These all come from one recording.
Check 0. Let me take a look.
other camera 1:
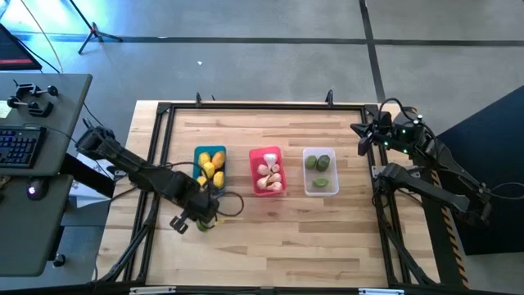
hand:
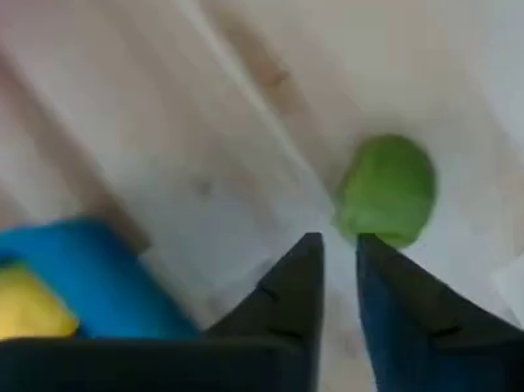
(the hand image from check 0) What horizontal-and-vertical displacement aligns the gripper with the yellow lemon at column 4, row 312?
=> Left: 5.0 inches, down: 1.8 inches
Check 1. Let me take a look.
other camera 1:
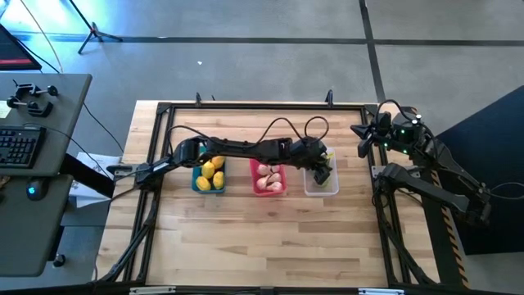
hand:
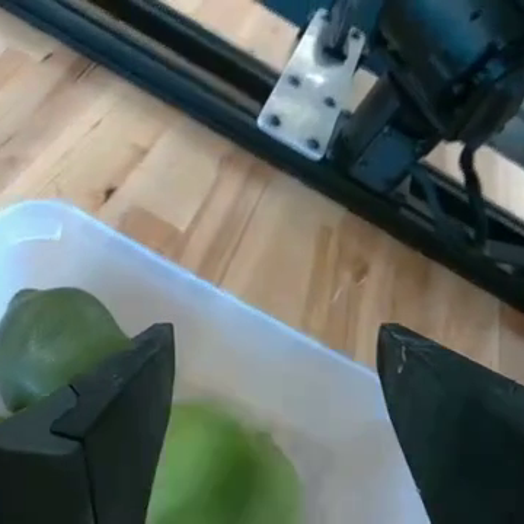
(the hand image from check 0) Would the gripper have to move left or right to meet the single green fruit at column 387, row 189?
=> Right
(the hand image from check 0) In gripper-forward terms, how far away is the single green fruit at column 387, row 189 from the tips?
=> Around 2.5 inches
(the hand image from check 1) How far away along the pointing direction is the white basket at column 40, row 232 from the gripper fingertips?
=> Around 2.7 inches
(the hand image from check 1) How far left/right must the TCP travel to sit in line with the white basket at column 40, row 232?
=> Left: 3.3 inches
